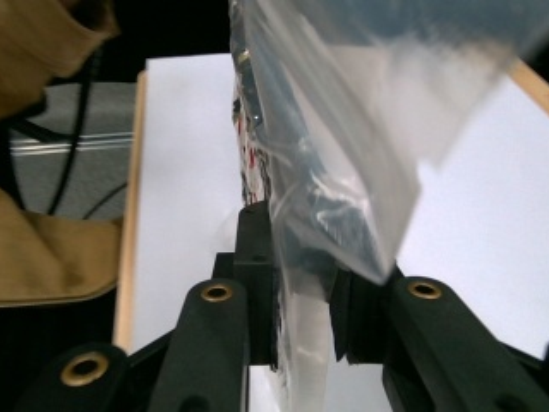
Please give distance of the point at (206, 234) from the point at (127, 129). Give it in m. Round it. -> 1.25
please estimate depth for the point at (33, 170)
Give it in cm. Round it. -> 128
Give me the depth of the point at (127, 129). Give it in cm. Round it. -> 144
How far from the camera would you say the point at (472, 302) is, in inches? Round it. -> 12
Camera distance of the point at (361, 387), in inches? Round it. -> 10
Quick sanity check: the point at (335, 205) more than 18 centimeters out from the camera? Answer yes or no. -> no
